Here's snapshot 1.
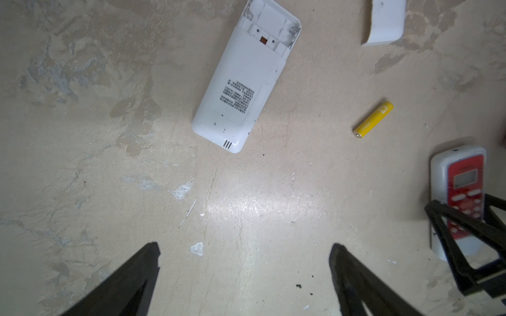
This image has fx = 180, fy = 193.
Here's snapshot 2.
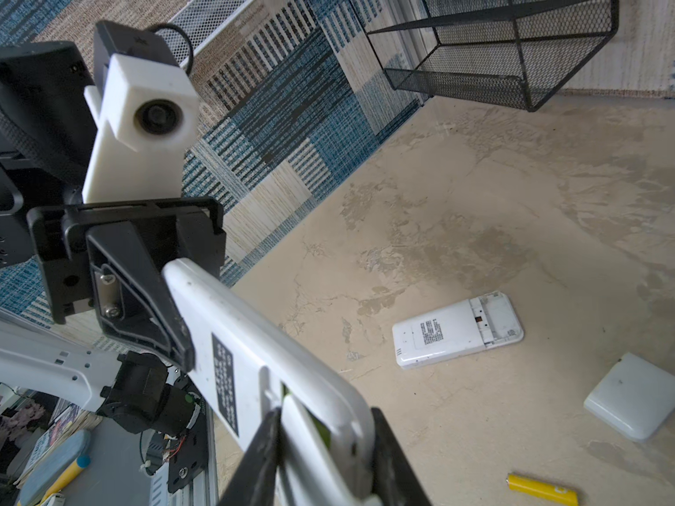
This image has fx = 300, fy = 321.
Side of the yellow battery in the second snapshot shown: right.
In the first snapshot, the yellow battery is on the right.
